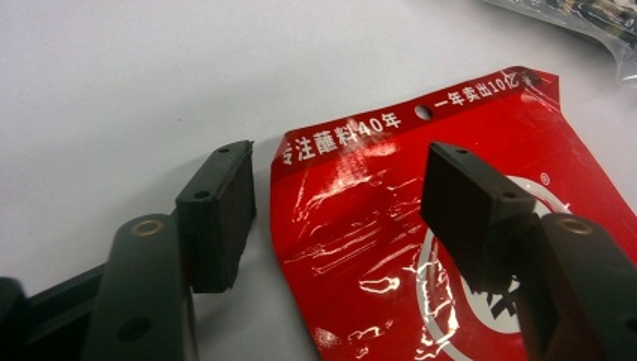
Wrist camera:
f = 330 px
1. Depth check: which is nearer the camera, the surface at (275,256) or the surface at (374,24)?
surface at (275,256)
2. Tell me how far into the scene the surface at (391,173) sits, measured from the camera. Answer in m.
0.117
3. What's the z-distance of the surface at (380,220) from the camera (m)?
0.110
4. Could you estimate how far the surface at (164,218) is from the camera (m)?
0.069
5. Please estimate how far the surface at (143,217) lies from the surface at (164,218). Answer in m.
0.005
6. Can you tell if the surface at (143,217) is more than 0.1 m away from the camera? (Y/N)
N.
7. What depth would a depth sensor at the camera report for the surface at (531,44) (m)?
0.171
